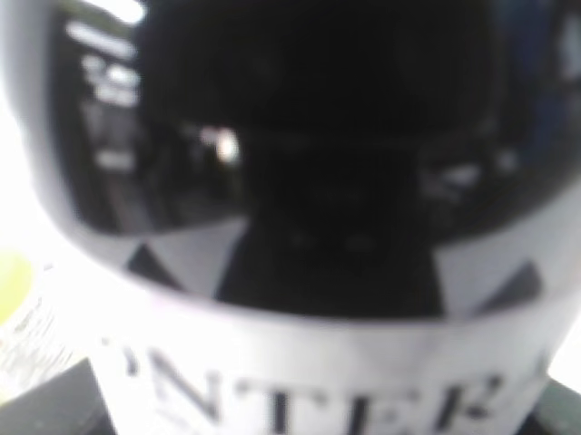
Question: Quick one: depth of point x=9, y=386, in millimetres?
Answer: 152 millimetres

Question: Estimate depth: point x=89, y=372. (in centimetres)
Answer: 7.7 centimetres

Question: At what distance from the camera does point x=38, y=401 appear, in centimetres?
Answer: 6.8 centimetres

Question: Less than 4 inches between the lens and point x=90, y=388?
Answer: Yes

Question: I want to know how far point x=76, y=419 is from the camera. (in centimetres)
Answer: 6.3 centimetres

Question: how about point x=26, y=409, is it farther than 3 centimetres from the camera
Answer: Yes

